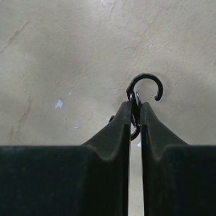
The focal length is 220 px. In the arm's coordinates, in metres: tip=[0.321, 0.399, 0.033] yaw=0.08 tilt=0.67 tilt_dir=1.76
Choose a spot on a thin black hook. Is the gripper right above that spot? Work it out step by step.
Thin black hook: pixel (145, 76)
Where the gripper would land: (138, 100)
Offset right in the picture ~ 0.005 m
Offset up in the picture ~ 0.018 m
Picture right, in the arm's axes = (cos(yaw), sin(yaw)) = (cos(0.08), sin(0.08)) = (0.997, 0.080)
Picture up, in the arm's axes = (-sin(yaw), cos(yaw)) = (-0.080, 0.997)
Move = offset right * picture right + offset up * picture up = 0.005 * (0.997, 0.080) + 0.018 * (-0.080, 0.997) = (0.004, 0.018) m
Goal = tip + move = (0.321, 0.399) + (0.004, 0.018) = (0.325, 0.417) m
Length of the move = sqrt(0.004**2 + 0.018**2) = 0.018 m
Lined up (within 0.02 m)? 0.018 < 0.02, so yes
